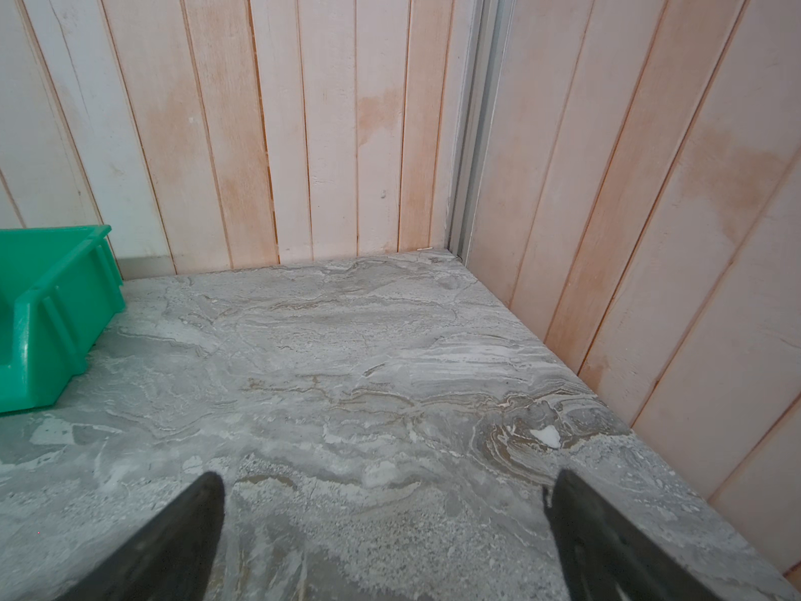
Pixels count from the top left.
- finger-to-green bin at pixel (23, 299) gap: 294 mm
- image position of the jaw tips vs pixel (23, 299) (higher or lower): lower
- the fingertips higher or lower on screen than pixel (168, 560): higher
